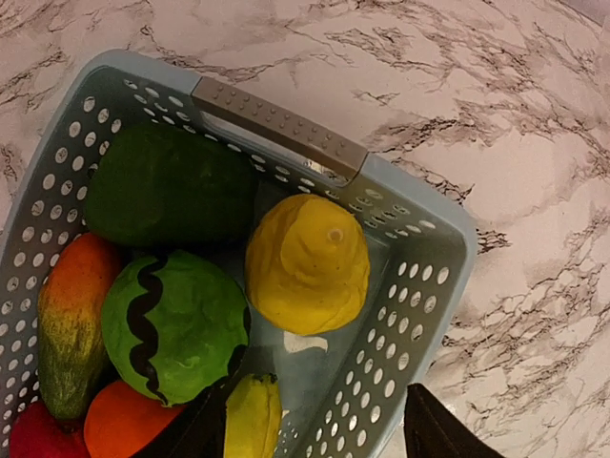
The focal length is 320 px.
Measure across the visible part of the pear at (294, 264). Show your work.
True span ≈ 6.3 cm
Edges: (245, 264), (369, 264)
Span in the image = 369 − 245 = 124 px
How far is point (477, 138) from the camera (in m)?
0.227
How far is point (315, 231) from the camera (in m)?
0.120
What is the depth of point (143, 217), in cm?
13.6
